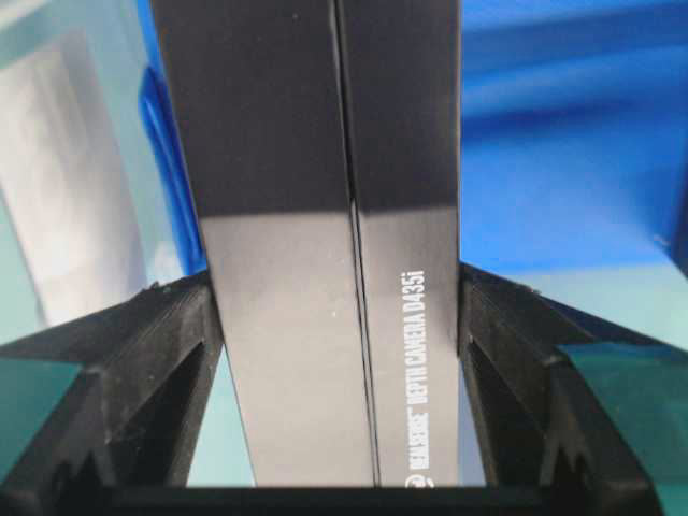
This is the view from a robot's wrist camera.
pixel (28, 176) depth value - 14.2 cm.
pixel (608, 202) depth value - 26.3 cm.
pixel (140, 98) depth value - 20.3 cm.
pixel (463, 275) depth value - 15.0 cm.
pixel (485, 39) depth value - 22.6 cm.
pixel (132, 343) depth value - 11.7 cm.
